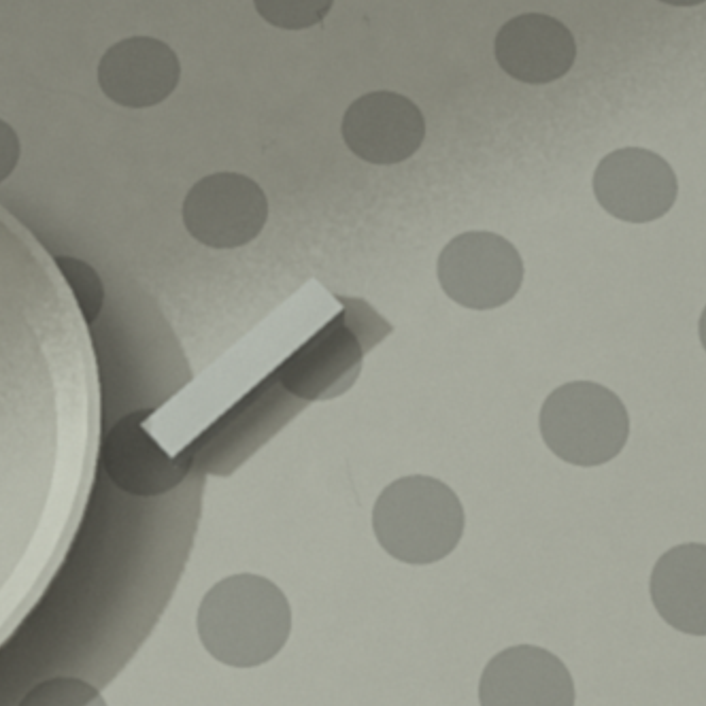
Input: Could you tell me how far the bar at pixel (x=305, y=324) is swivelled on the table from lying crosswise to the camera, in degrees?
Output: 43
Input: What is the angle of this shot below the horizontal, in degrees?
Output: 68
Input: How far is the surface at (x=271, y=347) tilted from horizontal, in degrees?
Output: 0
